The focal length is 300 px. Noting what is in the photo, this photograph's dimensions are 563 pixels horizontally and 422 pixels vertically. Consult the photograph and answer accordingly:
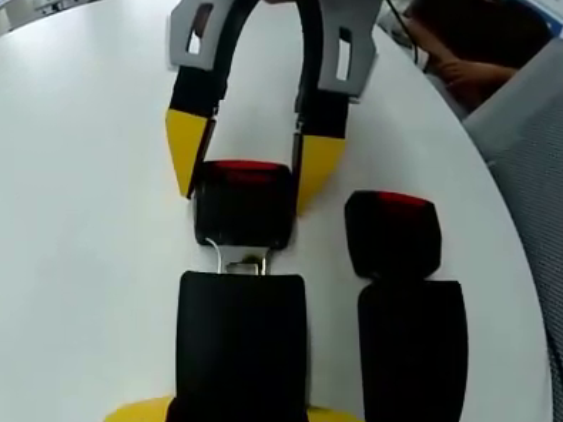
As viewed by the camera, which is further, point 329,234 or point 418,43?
point 418,43

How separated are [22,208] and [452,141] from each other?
365mm

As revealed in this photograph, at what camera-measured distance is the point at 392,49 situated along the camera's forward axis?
0.379m

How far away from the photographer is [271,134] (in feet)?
0.701

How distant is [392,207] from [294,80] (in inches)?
6.73

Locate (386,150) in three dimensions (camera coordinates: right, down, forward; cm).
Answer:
(8.3, -4.9, 22.5)

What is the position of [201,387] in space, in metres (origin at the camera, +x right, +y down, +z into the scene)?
(-0.026, 0.059, 0.087)

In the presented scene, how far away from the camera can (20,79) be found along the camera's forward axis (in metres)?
0.255

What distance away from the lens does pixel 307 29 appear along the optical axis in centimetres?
14.1

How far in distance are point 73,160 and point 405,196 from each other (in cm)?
21.9

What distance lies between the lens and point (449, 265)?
17.4 cm

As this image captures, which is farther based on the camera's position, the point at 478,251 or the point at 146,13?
the point at 146,13

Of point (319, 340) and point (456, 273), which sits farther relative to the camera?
point (456, 273)

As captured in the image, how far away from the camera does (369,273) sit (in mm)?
150

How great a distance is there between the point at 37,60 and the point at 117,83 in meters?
0.208

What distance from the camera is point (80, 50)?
11.47 inches

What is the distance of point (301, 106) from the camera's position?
0.488ft

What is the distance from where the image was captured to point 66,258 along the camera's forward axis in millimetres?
138

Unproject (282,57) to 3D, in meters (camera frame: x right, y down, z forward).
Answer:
(0.007, -0.164, 0.293)

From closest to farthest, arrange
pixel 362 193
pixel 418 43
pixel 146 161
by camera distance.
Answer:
1. pixel 362 193
2. pixel 146 161
3. pixel 418 43

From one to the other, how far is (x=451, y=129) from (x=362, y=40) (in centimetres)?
19.3

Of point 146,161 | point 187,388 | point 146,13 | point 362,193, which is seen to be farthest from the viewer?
point 146,13

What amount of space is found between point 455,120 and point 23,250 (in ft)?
1.325
